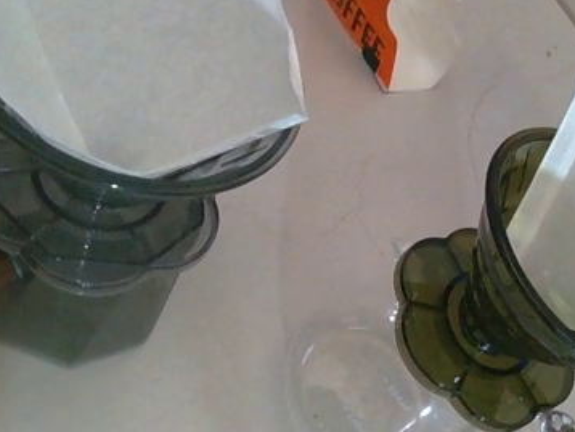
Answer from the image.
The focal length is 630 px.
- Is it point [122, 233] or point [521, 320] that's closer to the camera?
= point [521, 320]
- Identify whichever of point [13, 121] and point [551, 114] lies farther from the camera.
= point [551, 114]
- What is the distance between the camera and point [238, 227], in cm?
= 39
